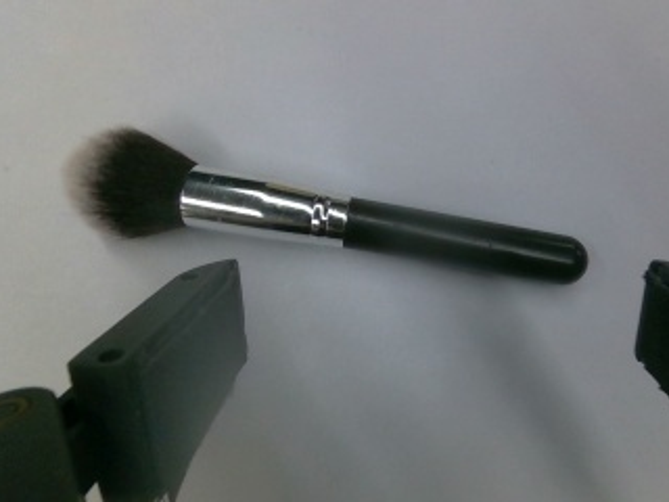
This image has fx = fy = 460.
* **the makeup brush at pixel (145, 191) camera range:** 13.6 centimetres
* **the handle at pixel (389, 229) width, estimated:** 1.4 centimetres
* **measured depth of the handle at pixel (389, 229):** 14.4 centimetres
* **the handle at pixel (389, 229) end-to-end length:** 7.7 centimetres
* **d(the handle at pixel (389, 229), the makeup brush at pixel (145, 191)):** 7.5 centimetres
